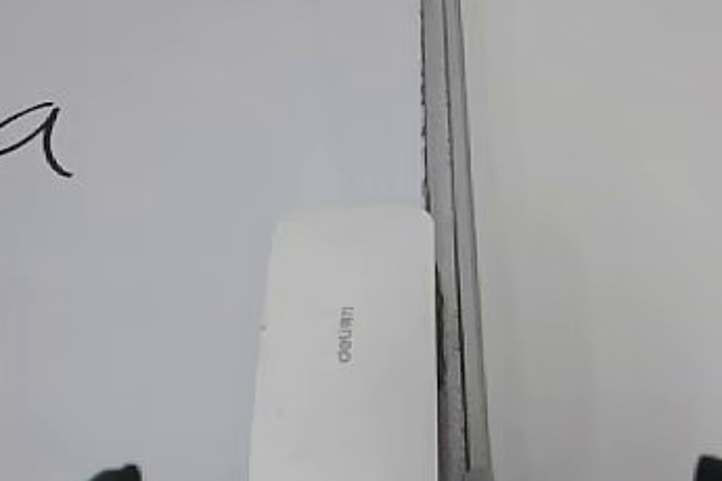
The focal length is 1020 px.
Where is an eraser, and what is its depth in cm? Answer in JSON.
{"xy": [348, 373], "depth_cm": 35.1}
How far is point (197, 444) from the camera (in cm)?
36.4
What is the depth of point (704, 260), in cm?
40.0
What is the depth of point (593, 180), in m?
0.429
